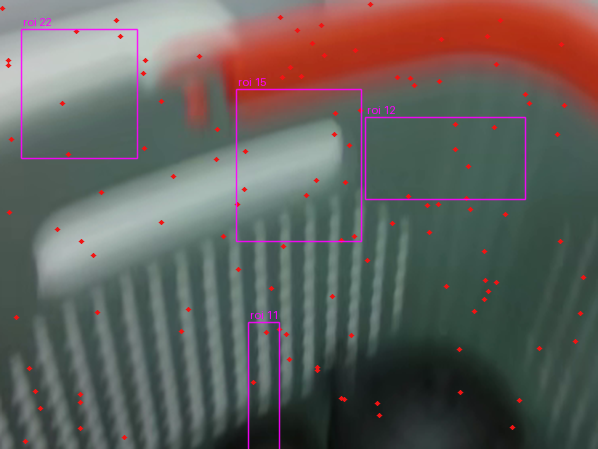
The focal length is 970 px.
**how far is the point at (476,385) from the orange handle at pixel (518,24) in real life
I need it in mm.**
146

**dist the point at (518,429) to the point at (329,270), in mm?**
101

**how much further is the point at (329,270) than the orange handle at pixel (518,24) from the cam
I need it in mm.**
57

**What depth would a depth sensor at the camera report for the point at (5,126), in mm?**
270

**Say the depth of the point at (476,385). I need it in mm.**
387

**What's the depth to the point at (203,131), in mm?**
309

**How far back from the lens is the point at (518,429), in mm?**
388

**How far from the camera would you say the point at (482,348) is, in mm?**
420

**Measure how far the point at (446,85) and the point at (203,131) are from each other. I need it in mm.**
88

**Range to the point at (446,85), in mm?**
336

